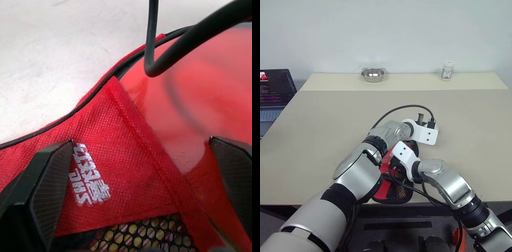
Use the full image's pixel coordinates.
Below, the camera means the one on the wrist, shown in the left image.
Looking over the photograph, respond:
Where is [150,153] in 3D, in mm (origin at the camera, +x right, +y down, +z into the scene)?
(11, 13, 97)

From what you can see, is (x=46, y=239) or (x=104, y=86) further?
(x=104, y=86)

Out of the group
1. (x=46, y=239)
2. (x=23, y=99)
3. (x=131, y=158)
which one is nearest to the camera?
(x=46, y=239)

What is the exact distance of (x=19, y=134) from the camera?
130 millimetres

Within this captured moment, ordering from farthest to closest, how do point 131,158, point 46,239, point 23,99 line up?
point 23,99, point 131,158, point 46,239

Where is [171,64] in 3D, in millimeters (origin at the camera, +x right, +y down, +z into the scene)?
(16, -21, 71)

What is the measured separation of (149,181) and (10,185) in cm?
5.5

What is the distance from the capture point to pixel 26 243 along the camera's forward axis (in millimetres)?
61

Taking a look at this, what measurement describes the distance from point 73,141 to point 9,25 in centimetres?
15.9

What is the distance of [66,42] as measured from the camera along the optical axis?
0.178 metres

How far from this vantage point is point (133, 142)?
0.337ft

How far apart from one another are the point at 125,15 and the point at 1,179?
0.177 meters

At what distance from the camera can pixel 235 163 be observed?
0.263 ft

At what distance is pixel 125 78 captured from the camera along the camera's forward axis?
0.129m

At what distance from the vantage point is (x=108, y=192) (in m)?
0.090

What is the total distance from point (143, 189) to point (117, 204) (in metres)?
0.013

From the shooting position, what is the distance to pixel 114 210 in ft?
0.283

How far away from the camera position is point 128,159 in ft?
0.320

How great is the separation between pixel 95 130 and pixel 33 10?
0.556 ft

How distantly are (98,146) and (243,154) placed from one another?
0.062m

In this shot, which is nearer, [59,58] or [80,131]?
[80,131]

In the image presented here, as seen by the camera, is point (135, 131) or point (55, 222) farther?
point (135, 131)

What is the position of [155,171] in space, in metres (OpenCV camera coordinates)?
(0.013, 0.021, 0.094)
